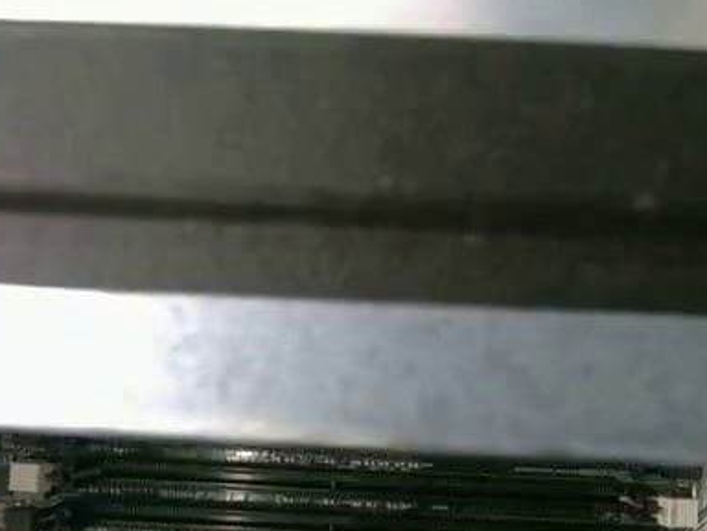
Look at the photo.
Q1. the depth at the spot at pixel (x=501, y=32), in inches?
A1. 8.4 in from the camera.

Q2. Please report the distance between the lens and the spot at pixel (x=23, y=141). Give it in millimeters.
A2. Roughly 35 mm from the viewpoint.

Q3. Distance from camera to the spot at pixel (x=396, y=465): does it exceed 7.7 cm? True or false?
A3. True.

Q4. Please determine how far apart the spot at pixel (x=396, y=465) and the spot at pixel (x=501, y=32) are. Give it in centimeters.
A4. Straight line: 12.7 cm.

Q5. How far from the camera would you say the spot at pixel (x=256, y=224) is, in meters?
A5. The spot at pixel (x=256, y=224) sits about 0.034 m away.

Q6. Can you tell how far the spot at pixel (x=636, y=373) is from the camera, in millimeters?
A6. Approximately 31 mm.

